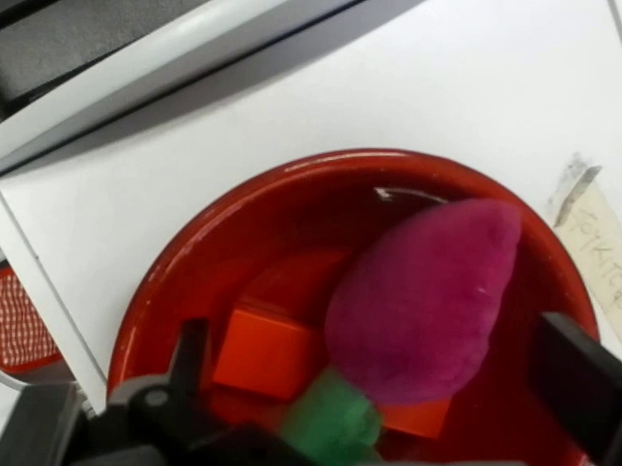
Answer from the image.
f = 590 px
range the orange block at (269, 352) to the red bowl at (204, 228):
6.4 cm
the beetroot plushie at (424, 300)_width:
5.0 cm
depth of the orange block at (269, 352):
21.5 cm
